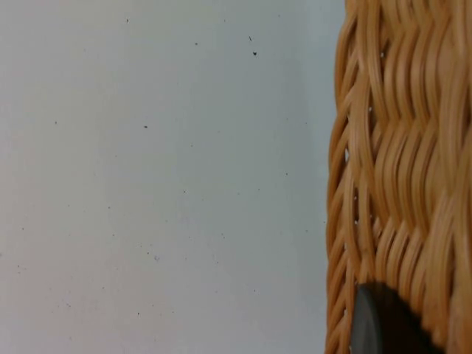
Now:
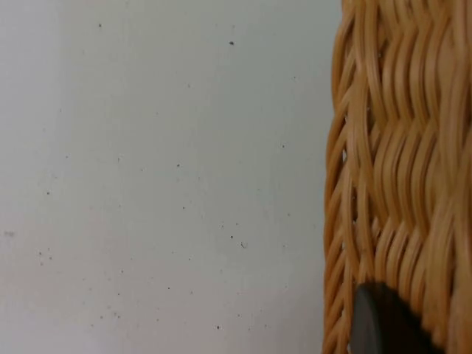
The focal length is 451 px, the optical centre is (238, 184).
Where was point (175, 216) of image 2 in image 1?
[110, 237]
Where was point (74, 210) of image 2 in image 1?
[43, 235]
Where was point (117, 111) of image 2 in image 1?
[71, 170]
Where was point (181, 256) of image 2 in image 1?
[115, 263]
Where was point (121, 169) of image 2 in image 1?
[73, 208]
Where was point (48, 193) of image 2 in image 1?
[26, 224]
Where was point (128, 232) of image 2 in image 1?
[78, 248]
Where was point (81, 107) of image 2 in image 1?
[47, 169]
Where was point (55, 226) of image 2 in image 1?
[30, 245]
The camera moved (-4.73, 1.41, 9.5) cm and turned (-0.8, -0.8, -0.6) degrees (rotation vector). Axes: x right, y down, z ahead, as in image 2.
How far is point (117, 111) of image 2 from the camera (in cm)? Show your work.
Same point in image 1: (71, 170)
Lens distortion: small
Corrected for the turn = (71, 170) rotated by (0.8, 0.8, 0.6) degrees = (78, 162)
Disparity in y = 162 - 111 = 51 px
Pixels from centre = 162 - 184 = -22 px
Depth = (focal length × move down - pixels from centre × move ahead) / disparity = (451 × 1.41 - (-22) × 9.5) / 51 = (635.91 - (-209)) / 51 = 844.91 / 51 = 16.6 cm
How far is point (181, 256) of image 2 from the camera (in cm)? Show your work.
Same point in image 1: (115, 263)
Lens distortion: small
Corrected for the turn = (115, 263) rotated by (0.8, 0.8, 0.6) degrees = (121, 255)
Disparity in x = 121 - 181 = -60 px
Pixels from centre = 121 - 238 = -117 px
Depth = (focal length × move right - pixels from centre × move ahead) / disparity = (451 × (-4.73) - (-117) × 9.5) / (-60) = (-2133.23 - (-1111.5)) / (-60) = -1021.73 / (-60) = 17.0 cm
